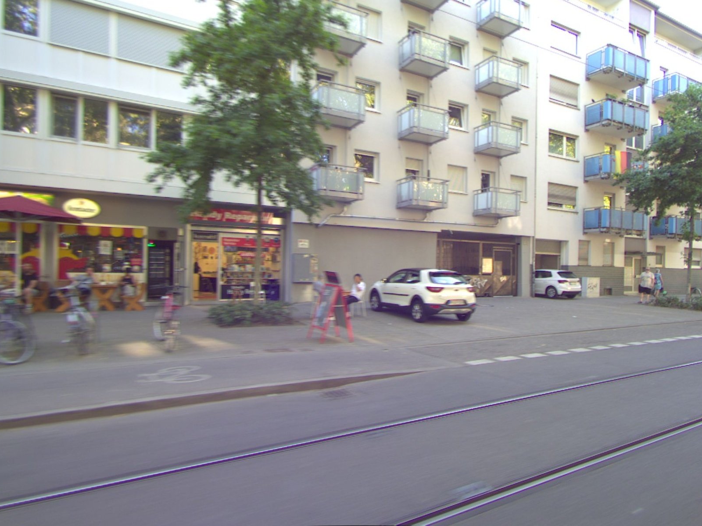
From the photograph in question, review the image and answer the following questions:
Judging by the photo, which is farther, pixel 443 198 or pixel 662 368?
pixel 443 198

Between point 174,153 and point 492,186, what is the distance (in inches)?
593

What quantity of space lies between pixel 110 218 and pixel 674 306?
73.0 ft

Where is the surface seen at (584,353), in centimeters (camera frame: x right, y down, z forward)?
(424, 159, 773)

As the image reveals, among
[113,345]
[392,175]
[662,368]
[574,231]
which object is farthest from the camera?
[574,231]

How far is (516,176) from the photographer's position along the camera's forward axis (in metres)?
21.3

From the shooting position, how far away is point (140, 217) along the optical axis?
1477cm

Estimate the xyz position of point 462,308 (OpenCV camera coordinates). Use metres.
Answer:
(3.11, 1.22, 11.91)

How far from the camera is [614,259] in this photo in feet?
82.6

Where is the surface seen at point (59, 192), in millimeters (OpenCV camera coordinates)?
(-9073, -2103, 13740)

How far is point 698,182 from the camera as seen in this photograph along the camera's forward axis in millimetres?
17855

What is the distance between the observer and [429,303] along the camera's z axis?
457 inches

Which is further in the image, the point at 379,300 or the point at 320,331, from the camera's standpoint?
the point at 379,300

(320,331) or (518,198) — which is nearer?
(320,331)

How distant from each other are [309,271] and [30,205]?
27.7ft

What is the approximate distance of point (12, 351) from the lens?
6.78 metres

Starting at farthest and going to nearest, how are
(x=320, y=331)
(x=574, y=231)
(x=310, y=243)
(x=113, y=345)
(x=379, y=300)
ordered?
1. (x=574, y=231)
2. (x=310, y=243)
3. (x=379, y=300)
4. (x=320, y=331)
5. (x=113, y=345)

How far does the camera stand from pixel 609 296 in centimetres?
2201

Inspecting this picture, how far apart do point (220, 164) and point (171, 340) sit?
3843mm

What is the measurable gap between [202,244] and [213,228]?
7.05 m

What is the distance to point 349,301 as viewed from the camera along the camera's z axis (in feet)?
41.7

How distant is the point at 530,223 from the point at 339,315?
1583cm

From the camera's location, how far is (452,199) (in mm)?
19298
